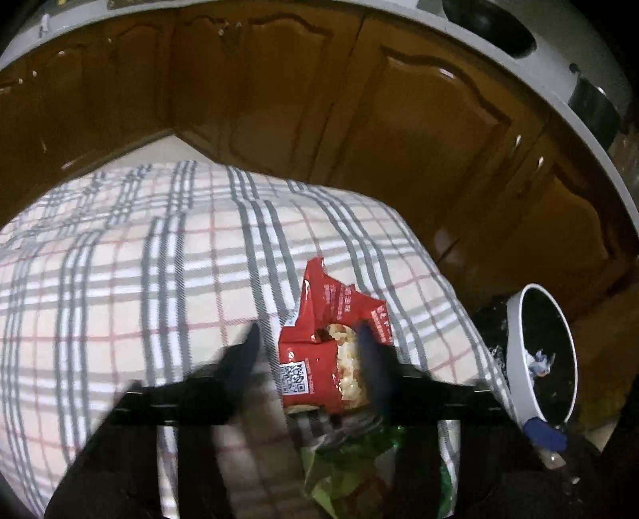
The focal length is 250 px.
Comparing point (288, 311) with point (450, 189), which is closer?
point (288, 311)

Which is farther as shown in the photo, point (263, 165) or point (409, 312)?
point (263, 165)

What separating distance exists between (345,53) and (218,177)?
461mm

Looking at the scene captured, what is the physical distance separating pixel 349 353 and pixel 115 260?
0.168 meters

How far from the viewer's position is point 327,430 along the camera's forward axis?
0.396ft

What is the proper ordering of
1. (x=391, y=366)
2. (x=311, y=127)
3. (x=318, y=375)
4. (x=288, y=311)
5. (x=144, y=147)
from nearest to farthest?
(x=391, y=366)
(x=318, y=375)
(x=288, y=311)
(x=311, y=127)
(x=144, y=147)

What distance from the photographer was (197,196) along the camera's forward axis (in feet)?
0.850

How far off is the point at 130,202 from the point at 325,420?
30.2 cm

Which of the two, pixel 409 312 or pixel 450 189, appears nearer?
pixel 409 312

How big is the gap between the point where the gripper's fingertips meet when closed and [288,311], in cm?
3.1

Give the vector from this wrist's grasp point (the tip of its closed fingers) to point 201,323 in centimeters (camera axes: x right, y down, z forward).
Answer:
(-6.5, 0.3, 0.8)

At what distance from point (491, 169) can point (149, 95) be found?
4.379 ft

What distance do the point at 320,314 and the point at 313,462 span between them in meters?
0.072

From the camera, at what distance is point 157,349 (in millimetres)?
121

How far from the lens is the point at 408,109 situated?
0.438 metres

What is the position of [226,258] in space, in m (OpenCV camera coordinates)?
(-0.057, -0.003, 0.168)

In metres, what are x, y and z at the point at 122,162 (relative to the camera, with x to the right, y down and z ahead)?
(-0.890, -0.482, 0.861)

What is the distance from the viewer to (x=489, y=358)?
6.31 inches

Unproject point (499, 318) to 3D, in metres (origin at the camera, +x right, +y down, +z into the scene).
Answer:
(0.219, 0.063, 0.212)

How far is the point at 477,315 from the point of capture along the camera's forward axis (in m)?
0.252

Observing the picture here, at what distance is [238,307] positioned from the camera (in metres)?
0.152

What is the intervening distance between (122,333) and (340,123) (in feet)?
2.082

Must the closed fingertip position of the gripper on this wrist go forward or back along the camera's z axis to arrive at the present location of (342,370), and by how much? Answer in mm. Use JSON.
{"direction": "back", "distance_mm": 23}

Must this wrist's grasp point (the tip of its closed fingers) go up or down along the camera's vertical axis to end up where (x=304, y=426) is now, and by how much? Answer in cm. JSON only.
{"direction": "down", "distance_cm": 5.9}

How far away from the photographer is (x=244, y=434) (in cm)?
10.8

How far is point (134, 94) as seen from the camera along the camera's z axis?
2.306 ft

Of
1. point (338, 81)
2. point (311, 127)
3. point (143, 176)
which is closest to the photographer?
point (143, 176)
